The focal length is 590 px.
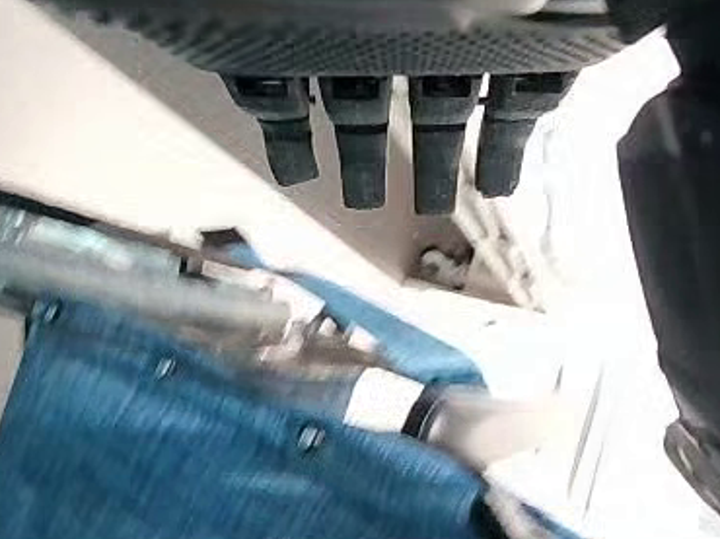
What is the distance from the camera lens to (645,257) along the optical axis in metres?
0.075

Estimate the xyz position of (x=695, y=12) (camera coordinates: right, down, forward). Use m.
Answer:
(0.033, -0.025, 0.056)

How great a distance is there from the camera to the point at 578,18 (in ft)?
0.217

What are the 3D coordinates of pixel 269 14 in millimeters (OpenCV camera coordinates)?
(-9, -27, 65)

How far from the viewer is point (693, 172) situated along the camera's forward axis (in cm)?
6.2

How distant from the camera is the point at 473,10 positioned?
6.3 centimetres

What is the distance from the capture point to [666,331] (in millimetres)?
75

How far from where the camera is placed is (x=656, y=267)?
7.3cm

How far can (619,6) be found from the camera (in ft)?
0.200

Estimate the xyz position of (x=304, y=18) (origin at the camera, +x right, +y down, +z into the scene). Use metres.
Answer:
(-0.006, -0.027, 0.066)

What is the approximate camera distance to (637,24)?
6.1 centimetres

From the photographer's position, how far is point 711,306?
2.61 inches
